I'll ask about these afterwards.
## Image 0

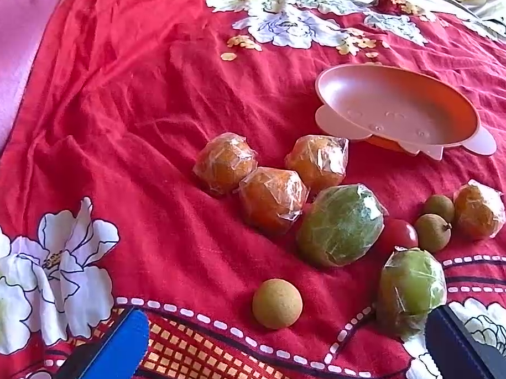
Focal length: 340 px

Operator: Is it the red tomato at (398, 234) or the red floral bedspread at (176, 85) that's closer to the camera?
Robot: red tomato
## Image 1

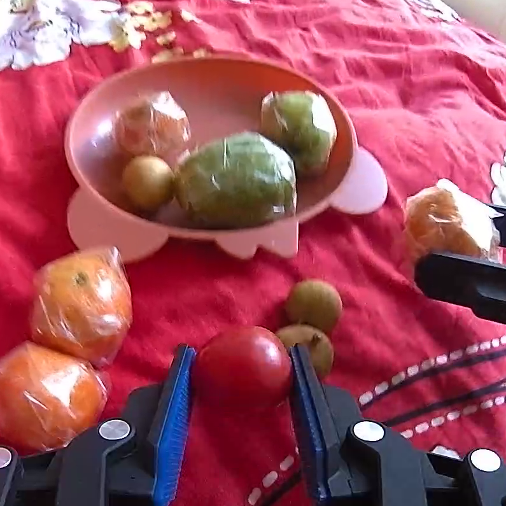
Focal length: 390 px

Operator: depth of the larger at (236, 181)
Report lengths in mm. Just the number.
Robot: 162
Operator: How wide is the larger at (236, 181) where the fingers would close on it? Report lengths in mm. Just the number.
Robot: 53
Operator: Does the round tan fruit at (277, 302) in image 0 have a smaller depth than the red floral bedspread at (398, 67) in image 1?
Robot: Yep
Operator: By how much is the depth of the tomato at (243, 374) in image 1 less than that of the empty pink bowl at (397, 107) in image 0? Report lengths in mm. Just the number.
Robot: 205
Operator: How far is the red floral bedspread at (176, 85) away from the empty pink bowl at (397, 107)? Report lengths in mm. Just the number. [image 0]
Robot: 215
